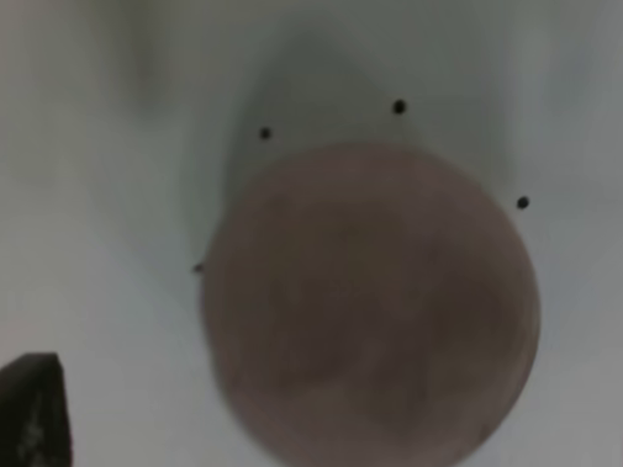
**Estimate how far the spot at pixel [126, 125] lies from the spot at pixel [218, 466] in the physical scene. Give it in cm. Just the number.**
8.4

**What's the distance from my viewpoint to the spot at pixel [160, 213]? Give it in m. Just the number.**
0.170

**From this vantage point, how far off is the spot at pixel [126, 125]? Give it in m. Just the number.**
0.166

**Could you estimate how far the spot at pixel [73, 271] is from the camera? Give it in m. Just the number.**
0.173

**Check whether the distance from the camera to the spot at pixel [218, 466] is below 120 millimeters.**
nope

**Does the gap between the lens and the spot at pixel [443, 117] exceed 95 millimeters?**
yep

